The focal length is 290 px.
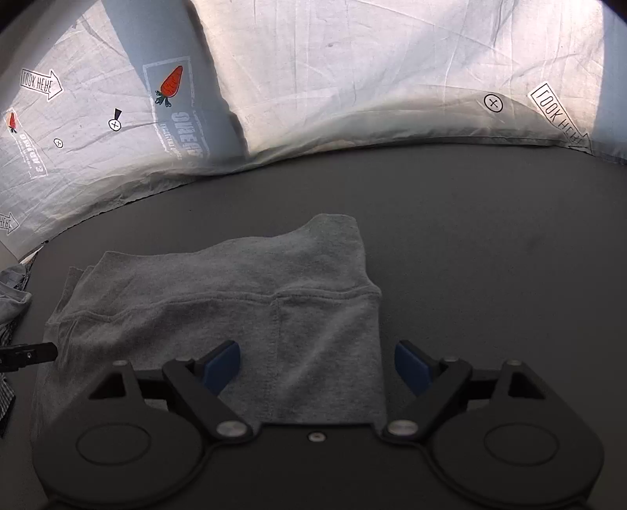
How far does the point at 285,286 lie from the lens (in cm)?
19.3

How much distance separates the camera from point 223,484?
4.0cm

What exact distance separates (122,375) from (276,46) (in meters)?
0.366

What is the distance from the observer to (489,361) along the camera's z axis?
17.0cm

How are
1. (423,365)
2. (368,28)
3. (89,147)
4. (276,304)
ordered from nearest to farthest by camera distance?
(423,365), (276,304), (368,28), (89,147)

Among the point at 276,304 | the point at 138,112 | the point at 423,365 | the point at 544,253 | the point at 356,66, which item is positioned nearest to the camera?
the point at 423,365

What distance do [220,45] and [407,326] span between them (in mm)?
380

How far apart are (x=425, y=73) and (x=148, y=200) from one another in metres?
0.483

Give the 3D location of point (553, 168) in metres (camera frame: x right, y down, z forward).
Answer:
(0.308, -0.137, 0.274)

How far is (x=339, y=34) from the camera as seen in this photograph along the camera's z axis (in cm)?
25.5

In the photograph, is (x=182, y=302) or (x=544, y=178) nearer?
(x=182, y=302)

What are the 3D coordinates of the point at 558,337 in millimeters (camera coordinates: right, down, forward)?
(180, 49, 162)

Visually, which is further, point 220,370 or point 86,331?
point 86,331

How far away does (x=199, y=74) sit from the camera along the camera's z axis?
0.299 meters

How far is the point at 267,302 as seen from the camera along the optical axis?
0.610 feet

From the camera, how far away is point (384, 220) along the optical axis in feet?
0.904

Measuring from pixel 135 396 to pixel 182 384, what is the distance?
15mm

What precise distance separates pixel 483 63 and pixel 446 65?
57 millimetres

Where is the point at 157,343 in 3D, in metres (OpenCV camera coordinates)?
(-0.112, 0.048, 0.175)

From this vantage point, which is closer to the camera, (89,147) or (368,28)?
(368,28)

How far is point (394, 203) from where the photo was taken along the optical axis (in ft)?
0.942

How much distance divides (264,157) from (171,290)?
26.7 cm

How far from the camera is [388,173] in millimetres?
324
